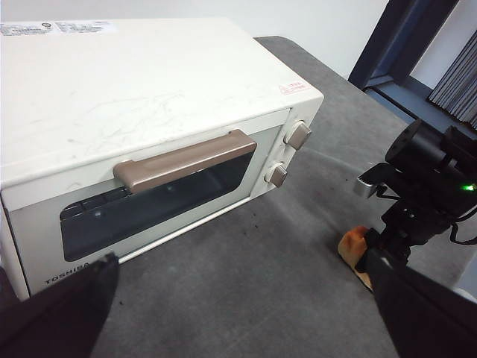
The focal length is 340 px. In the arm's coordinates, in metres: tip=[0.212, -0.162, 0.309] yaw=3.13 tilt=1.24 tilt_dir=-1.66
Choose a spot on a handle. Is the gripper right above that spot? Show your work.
Handle: pixel (186, 159)
Going straight down, the gripper lands: below the picture
Error right in the picture ≈ -0.033 m
Error up in the picture ≈ 0.154 m
Picture right, in the arm's axes = (cos(yaw), sin(yaw)) = (cos(3.13), sin(3.13)) = (-1.000, 0.012)
Picture up, in the arm's axes = (-sin(yaw), cos(yaw)) = (-0.012, -1.000)
Move = error right · picture right + error up · picture up = -0.033 · (-1.000, 0.012) + 0.154 · (-0.012, -1.000) = (0.031, -0.154) m
Goal = tip + move = (0.212, -0.162) + (0.031, -0.154) = (0.243, -0.316) m
Length of the move = √(0.031² + (-0.154)²) = 0.157 m
Lined up (within 0.02 m)? 0.157 ≥ 0.02, so no
